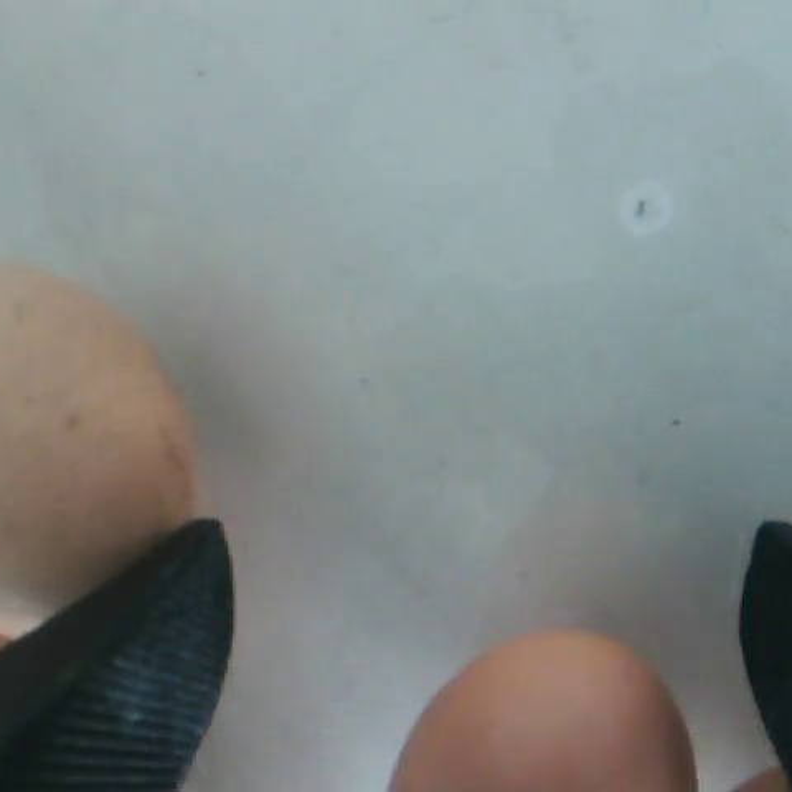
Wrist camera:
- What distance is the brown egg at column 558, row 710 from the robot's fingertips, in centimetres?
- I estimate 2.3 cm.
